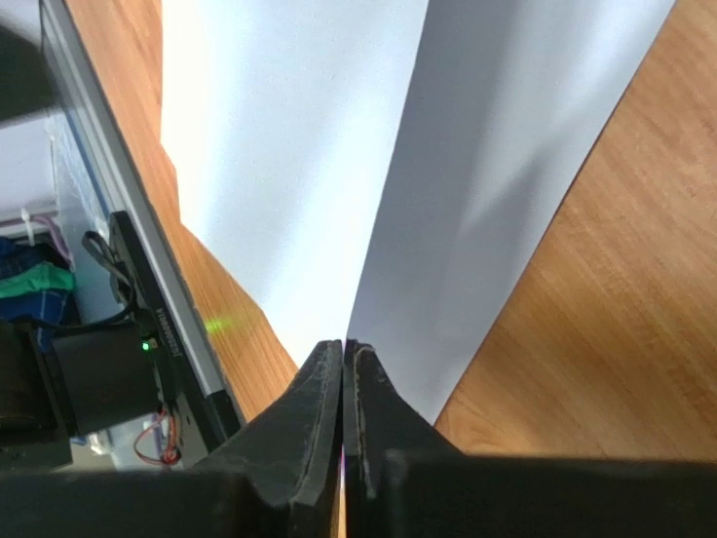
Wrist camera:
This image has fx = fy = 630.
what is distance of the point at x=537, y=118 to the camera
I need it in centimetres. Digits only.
11.6
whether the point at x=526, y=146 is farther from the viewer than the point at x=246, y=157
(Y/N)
N
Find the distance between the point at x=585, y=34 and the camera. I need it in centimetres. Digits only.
10.5
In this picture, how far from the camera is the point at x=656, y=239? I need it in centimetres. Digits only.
10.3
